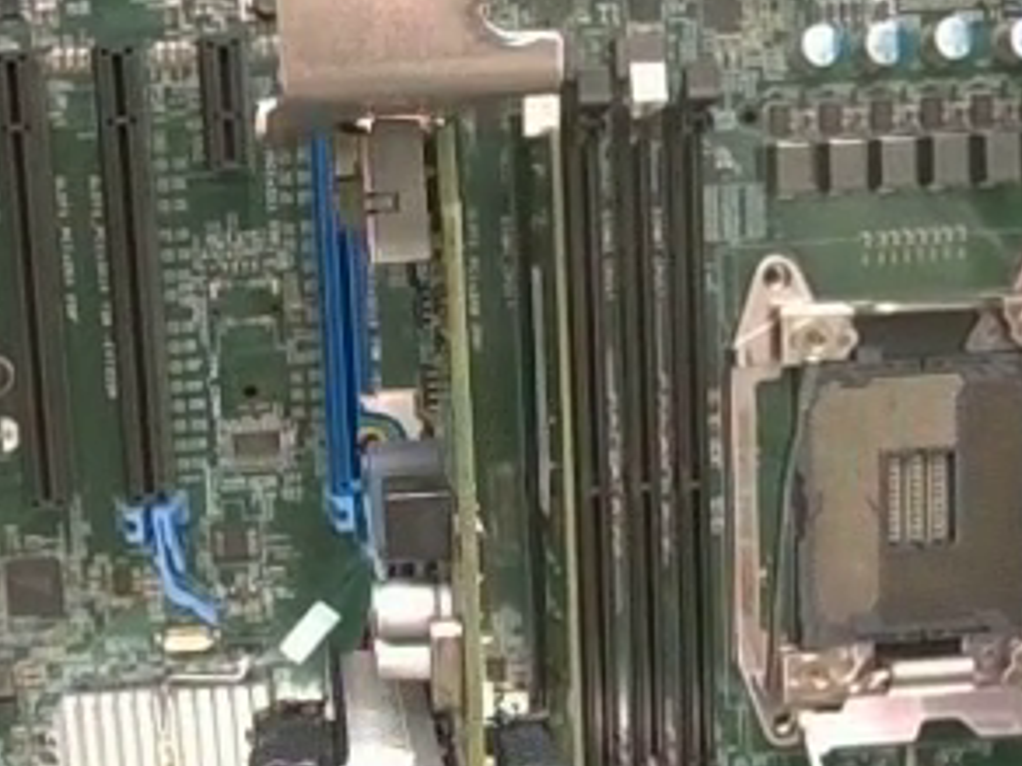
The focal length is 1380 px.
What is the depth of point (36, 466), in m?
0.273
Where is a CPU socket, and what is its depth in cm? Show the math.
Location: (911, 435)
Endpoints: (910, 303), (924, 691)
Span in pixels = sqrt((924 - 910)^2 + (691 - 303)^2) = 388 px
Physical span ≈ 8.0 cm
Distance from the camera = focal length * physical span / span in pixels = 1380 * 8.0 / 388 = 28.5 cm
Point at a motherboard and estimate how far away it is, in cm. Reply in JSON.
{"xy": [687, 389], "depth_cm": 27.8}
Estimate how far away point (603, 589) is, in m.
0.281
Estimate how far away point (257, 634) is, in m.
0.284
